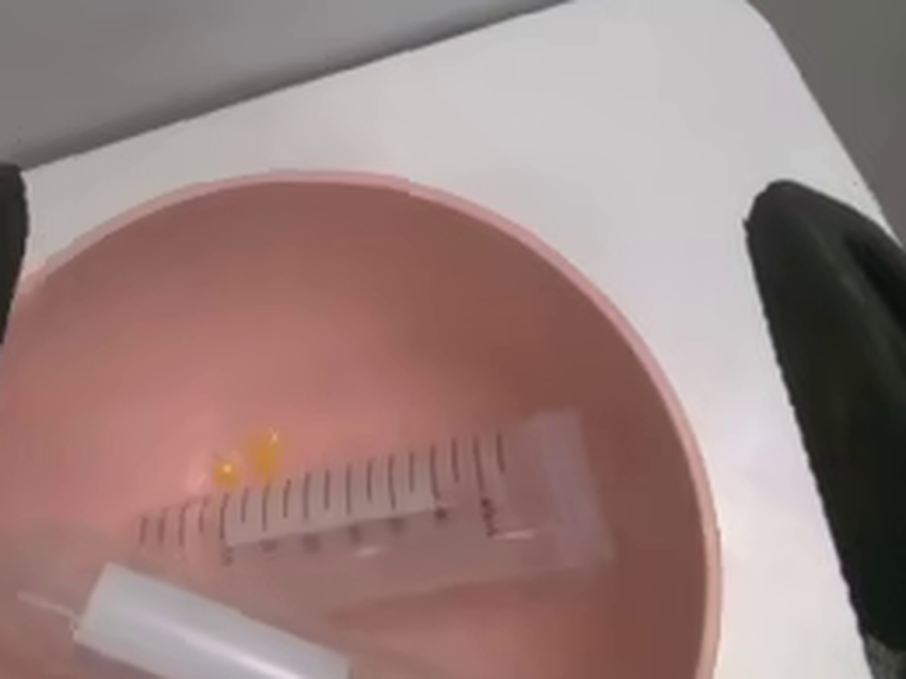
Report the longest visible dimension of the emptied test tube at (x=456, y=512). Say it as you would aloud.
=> nine centimetres
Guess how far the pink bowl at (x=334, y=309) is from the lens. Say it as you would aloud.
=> twenty-six centimetres
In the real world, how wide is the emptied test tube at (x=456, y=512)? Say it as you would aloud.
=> three centimetres
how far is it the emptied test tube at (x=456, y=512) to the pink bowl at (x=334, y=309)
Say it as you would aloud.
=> five centimetres
